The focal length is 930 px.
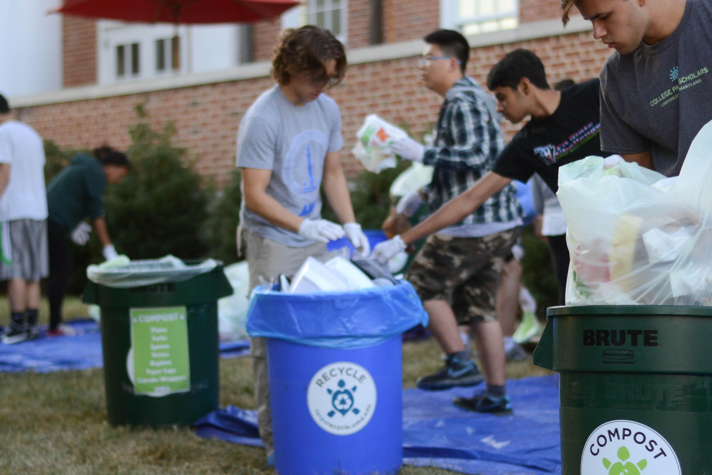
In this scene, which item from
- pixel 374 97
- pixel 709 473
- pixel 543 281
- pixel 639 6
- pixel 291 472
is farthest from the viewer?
pixel 374 97

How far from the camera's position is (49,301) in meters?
8.14

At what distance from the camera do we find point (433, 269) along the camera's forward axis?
4.79m

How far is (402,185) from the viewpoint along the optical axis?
666cm

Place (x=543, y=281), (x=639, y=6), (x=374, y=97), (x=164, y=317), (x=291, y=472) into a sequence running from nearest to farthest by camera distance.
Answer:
1. (x=639, y=6)
2. (x=291, y=472)
3. (x=164, y=317)
4. (x=543, y=281)
5. (x=374, y=97)

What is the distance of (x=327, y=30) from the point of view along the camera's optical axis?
3.81 metres

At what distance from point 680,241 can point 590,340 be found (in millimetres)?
318

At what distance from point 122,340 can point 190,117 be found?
694 centimetres

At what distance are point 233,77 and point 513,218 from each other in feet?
21.0

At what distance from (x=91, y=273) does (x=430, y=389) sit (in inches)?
79.2

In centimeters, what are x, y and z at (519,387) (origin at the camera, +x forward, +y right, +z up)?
(532, 94, -86)

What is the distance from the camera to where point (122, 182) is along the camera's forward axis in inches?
430

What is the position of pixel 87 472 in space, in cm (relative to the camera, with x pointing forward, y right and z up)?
(365, -104, -91)

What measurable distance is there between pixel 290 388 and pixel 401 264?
3.65 meters

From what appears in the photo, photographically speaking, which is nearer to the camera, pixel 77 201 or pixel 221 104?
pixel 77 201

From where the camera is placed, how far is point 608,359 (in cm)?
204

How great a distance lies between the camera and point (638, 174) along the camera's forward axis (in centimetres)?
230

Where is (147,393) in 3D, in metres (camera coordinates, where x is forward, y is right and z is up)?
(4.41, -0.98, -0.73)

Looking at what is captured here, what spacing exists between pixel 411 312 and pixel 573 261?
1.31 meters

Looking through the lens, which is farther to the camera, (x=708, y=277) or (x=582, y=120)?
(x=582, y=120)

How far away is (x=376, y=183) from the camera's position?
872 centimetres

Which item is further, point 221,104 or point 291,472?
point 221,104

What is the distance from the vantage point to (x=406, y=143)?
17.7ft
